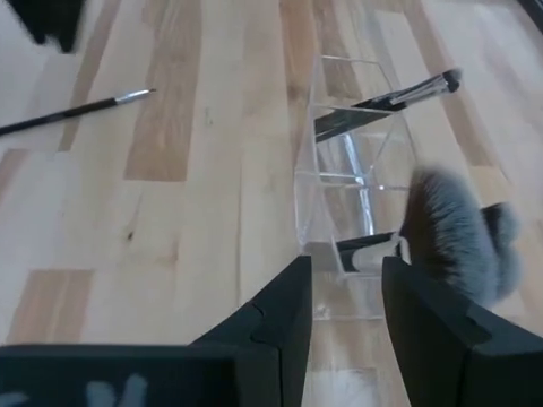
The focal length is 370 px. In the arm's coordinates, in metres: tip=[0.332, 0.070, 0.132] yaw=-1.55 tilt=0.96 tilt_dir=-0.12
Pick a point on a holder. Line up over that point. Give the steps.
Holder: pixel (352, 170)
Spot straight below the gripper: (282, 362)
Offset right in the picture: about 0.055 m
Offset up in the picture: about 0.163 m
Picture right, in the arm's axes = (cos(yaw), sin(yaw)) = (cos(-1.55), sin(-1.55)) = (0.021, -1.000)
Picture up, in the arm's axes = (-sin(yaw), cos(yaw)) = (1.000, 0.021)
Move = offset right * picture right + offset up * picture up = 0.055 * (0.021, -1.000) + 0.163 * (1.000, 0.021) = (0.164, -0.052) m
Goal = tip + move = (0.332, 0.070) + (0.164, -0.052) = (0.496, 0.018) m
Length of the move = sqrt(0.164^2 + (-0.052)^2) = 0.172 m
Already lined up (within 0.02 m)? 0.172 >= 0.02, so no
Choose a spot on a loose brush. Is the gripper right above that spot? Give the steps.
Loose brush: pixel (62, 113)
Spot straight below the gripper: (282, 362)
Offset right in the picture: about -0.193 m
Offset up in the picture: about 0.186 m
Picture right, in the arm's axes = (cos(yaw), sin(yaw)) = (cos(-1.55), sin(-1.55)) = (0.021, -1.000)
Picture up, in the arm's axes = (-sin(yaw), cos(yaw)) = (1.000, 0.021)
Move = offset right * picture right + offset up * picture up = -0.193 * (0.021, -1.000) + 0.186 * (1.000, 0.021) = (0.182, 0.197) m
Goal = tip + move = (0.332, 0.070) + (0.182, 0.197) = (0.514, 0.267) m
Length of the move = sqrt(0.182^2 + 0.197^2) = 0.268 m
Lined up (within 0.02 m)? 0.268 >= 0.02, so no
